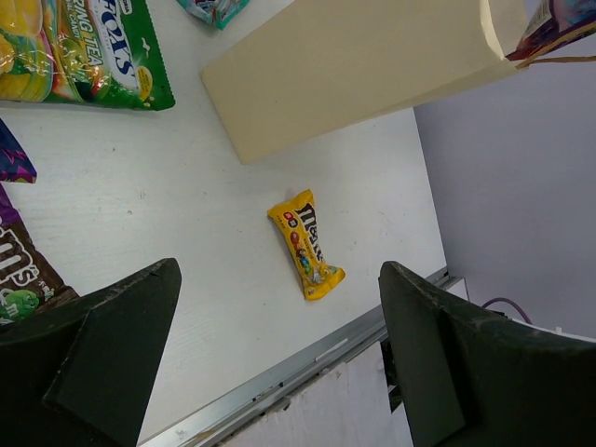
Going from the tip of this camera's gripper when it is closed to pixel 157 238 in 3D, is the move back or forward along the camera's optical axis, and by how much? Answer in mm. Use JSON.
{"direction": "forward", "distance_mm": 182}

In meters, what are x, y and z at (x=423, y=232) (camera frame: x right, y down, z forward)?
(0.267, 0.011, 0.737)

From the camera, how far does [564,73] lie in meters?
0.662

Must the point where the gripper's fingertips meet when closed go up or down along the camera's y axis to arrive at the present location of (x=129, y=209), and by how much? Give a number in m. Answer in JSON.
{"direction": "up", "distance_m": 0.032}

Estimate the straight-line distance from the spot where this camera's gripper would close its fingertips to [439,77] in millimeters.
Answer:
212

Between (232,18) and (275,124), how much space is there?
0.530 feet

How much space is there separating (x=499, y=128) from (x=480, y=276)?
1.052 feet

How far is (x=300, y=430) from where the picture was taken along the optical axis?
16.38 inches

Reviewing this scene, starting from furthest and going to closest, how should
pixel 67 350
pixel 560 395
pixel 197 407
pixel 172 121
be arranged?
1. pixel 172 121
2. pixel 197 407
3. pixel 67 350
4. pixel 560 395

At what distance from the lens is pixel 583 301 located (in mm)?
701

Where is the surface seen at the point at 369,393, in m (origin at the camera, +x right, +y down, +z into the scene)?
(0.112, 0.239, 0.522)

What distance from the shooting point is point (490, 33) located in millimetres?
245

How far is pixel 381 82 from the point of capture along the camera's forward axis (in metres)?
0.297

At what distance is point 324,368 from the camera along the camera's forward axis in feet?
1.534

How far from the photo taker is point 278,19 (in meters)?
0.333

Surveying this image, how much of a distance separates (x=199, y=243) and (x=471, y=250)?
2.204 ft

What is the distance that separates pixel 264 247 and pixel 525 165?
1.971 feet

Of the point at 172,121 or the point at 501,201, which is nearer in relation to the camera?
the point at 172,121

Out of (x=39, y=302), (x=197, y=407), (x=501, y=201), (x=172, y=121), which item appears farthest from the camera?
(x=501, y=201)

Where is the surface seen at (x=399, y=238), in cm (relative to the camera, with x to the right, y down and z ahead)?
(19.5, 2.1, 66.0)

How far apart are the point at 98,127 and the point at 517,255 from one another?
2.606 ft

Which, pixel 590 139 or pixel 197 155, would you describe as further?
pixel 590 139

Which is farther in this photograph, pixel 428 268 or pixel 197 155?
pixel 428 268

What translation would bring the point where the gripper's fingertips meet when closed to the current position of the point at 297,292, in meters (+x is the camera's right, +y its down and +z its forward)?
(0.013, 0.064, 0.301)

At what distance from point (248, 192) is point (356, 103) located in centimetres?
16.1

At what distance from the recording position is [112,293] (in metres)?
0.104

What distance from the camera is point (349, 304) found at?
1.720 feet
